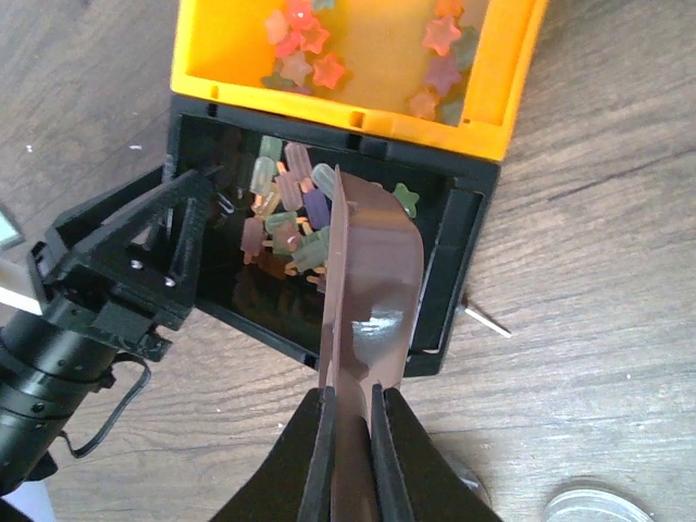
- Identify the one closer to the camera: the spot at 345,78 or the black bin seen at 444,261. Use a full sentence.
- In this photo, of the spot at 345,78 and the black bin seen at 444,261, the one closer to the camera is the black bin seen at 444,261.
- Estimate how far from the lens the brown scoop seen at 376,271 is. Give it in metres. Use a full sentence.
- The depth of the brown scoop seen at 376,271 is 0.113 m.
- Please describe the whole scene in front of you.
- A black bin and a yellow-orange bin sit next to each other on a wood-grain surface, both holding small colorful pieces. I'm holding a glossy brown scoop over the black bin, while a second black robot gripper reaches in from the left. Part of a round, clear-looking object shows at the bottom right.
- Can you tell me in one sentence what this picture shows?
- My gripper is holding a brown scoop over a black bin of small popsicle-shaped pieces, with another robot arm at the left and an orange bin of star-shaped pieces at the top.
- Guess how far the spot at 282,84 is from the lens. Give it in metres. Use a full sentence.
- The distance between the lens and the spot at 282,84 is 0.284 m.
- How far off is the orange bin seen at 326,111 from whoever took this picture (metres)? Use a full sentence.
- The distance from the camera to the orange bin seen at 326,111 is 0.198 m.
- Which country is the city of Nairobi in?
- Nairobi is in Kenya.
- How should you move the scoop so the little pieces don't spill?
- I should keep it level and lift it slowly, tipping it only once it's over where the pieces should go.
